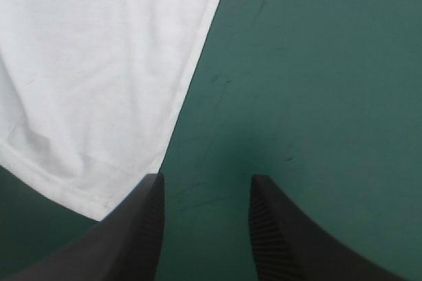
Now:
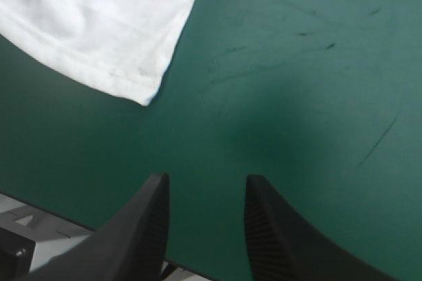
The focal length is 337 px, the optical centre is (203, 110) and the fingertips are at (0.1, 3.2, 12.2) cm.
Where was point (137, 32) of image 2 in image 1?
[125, 173]
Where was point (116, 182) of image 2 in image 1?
out of view
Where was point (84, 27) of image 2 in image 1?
[83, 169]
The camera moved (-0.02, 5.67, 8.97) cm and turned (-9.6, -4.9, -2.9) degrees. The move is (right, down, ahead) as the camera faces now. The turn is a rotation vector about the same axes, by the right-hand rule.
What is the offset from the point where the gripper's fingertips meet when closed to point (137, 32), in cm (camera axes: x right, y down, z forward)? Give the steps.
Same point in image 1: (125, 173)
Lens distortion: small
Without the rotation = (125, 173) rotated by (9.6, 4.9, 2.9) degrees = (154, 112)
Parallax in y = 112 - 32 = 80 px
Pixels from centre = 112 - 110 = 2 px
Depth = (focal length * move down - pixels from centre * move ahead) / parallax = (337 * 5.67 - 2 * 8.97) / 80 = (1910.79 - 17.94) / 80 = 1892.85 / 80 = 23.7 cm
Right of the camera = (x - centre x) * depth / focal length = (137 - 203) * 23.7 / 337 = -4.6 cm
Down from the camera = (y - centre y) * depth / focal length = (32 - 110) * 23.7 / 337 = -5.5 cm
Offset = (right, down, depth) - fingertips = (-4.6, -5.5, 23.7) - (0.1, 3.2, 12.2) = (-4.7, -8.7, 11.5) cm
Is that point where the fingertips would close? no
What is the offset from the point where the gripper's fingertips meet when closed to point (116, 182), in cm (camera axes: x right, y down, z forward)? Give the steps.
Same point in image 1: out of view, so can't triangulate
Depth by eye: about 25.3 cm
Right of the camera = (x - centre x) * depth / focal length = (116 - 203) * 25.3 / 337 = -6.5 cm
Down from the camera = (y - centre y) * depth / focal length = (182 - 110) * 25.3 / 337 = 5.4 cm
Offset = (right, down, depth) - fingertips = (-6.5, 5.4, 25.3) - (0.1, 3.2, 12.2) = (-6.6, 2.2, 13.1) cm
Is that point where the fingertips would close? no
